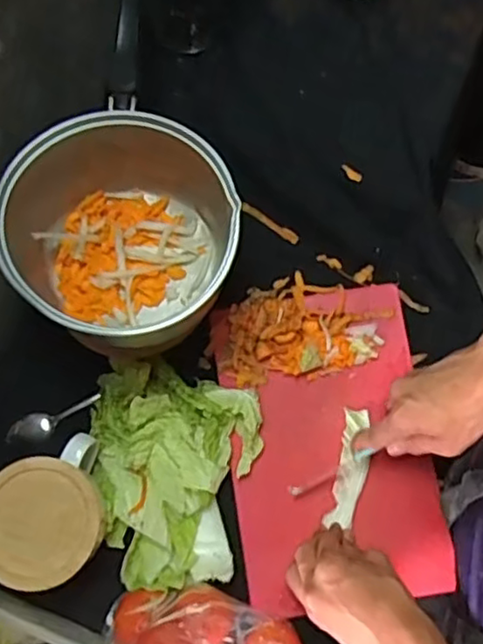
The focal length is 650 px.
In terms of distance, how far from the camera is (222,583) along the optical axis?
22.53 inches

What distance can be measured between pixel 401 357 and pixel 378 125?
236mm

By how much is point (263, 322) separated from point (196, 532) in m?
0.20

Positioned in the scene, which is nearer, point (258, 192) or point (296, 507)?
point (296, 507)

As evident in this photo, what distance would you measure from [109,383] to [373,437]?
24.5 cm

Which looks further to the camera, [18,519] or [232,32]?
[232,32]

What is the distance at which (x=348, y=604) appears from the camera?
0.49 metres

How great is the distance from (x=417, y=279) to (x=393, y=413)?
176 mm

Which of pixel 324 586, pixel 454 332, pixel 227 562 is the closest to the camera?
pixel 324 586

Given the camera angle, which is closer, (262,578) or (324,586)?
(324,586)

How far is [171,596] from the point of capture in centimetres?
54.6

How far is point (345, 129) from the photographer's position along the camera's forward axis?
0.65m

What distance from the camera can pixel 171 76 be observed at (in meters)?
0.66

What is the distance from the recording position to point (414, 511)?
592 mm

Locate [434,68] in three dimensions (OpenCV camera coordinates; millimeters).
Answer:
(200, -262, 656)

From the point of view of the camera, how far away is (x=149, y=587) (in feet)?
1.89

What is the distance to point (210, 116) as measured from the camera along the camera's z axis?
65.6 centimetres

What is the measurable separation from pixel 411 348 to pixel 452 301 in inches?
2.43

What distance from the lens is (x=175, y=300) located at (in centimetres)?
60.8

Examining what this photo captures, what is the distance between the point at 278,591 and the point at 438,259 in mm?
348

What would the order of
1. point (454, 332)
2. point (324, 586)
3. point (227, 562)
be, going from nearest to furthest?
point (324, 586)
point (227, 562)
point (454, 332)

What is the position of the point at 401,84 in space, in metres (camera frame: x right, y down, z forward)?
(0.164, -0.244, 0.654)

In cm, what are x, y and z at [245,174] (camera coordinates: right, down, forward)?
(0.5, -15.3, 66.3)
